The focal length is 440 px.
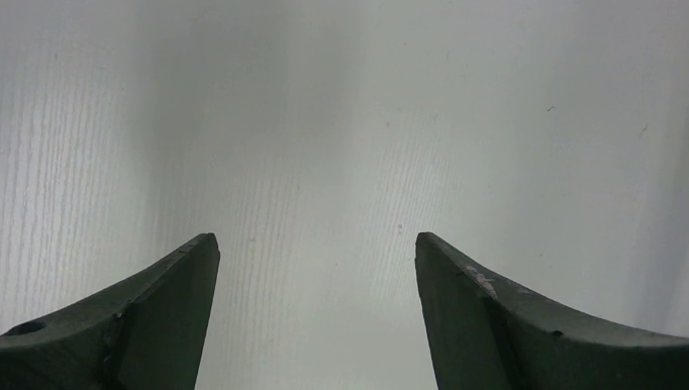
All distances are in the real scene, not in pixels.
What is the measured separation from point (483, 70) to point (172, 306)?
0.318 m

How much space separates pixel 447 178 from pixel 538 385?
0.970 ft

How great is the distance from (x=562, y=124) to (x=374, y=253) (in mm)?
213

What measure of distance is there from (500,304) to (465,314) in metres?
0.015

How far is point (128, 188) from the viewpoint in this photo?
0.828 feet

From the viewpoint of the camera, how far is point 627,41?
417mm

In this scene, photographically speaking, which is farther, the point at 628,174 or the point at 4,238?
the point at 628,174

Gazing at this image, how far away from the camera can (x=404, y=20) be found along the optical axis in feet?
1.021

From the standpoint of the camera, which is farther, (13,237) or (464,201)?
(464,201)

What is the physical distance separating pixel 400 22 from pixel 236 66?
123 millimetres

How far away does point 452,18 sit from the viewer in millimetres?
329

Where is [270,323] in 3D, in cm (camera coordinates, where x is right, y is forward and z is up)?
(-5.4, 31.2, -9.2)

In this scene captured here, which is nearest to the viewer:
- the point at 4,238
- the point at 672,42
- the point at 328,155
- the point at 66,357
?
the point at 66,357

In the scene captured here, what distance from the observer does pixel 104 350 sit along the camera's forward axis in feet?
0.227

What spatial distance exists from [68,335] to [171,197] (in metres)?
0.212

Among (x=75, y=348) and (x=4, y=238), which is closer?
(x=75, y=348)

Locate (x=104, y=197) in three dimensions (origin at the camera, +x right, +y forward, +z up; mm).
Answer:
(-141, 248, -1)

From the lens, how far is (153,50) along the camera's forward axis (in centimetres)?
24.4

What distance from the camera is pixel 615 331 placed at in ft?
0.232

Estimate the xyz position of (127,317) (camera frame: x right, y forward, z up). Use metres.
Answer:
(-0.040, 0.078, -0.022)

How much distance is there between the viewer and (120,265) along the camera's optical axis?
25.9cm

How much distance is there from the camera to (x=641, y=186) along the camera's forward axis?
1.543 feet

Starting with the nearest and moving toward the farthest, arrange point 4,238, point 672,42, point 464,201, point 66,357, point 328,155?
point 66,357, point 4,238, point 328,155, point 464,201, point 672,42
